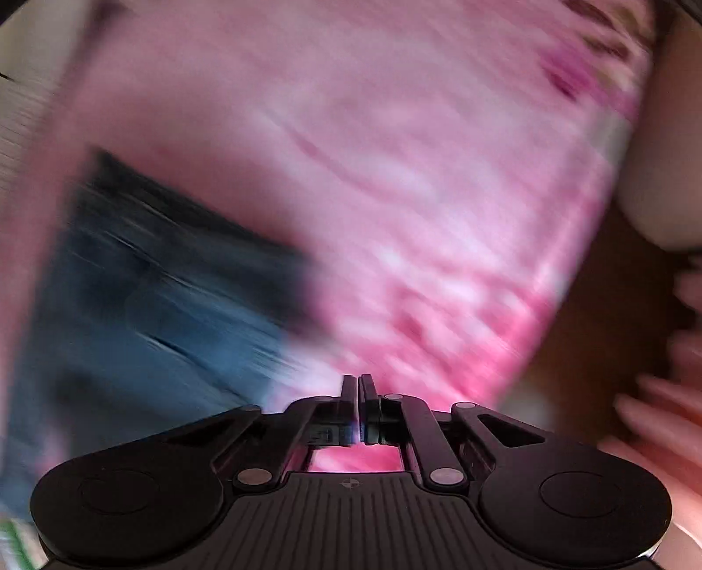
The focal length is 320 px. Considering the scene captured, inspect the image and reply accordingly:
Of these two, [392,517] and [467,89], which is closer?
[392,517]

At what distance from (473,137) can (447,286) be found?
10.3cm

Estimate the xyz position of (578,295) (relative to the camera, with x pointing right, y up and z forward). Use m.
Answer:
(0.151, 0.005, 0.173)

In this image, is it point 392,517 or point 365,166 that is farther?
point 365,166

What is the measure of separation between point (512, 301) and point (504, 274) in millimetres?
17

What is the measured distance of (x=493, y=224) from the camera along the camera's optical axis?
7.10 inches

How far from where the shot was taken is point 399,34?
0.200m

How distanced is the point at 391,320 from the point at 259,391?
0.323ft

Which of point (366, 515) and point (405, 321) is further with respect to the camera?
point (405, 321)

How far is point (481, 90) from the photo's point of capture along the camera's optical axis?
18.2 centimetres

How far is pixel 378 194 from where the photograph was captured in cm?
19.9

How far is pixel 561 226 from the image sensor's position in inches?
6.63

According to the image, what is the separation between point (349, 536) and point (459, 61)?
279 mm

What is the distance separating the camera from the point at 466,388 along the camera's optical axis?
0.615 ft

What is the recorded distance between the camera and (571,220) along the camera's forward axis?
6.55 inches

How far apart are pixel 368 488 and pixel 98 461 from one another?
0.060 m

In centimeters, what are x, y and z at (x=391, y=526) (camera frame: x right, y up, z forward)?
(0.7, -3.7, 4.5)

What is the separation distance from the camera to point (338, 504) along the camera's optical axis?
0.165ft

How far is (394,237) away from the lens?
19.6 cm

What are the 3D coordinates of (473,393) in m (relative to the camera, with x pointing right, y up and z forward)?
(0.078, -0.056, 0.186)

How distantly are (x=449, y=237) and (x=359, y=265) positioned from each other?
0.058 metres
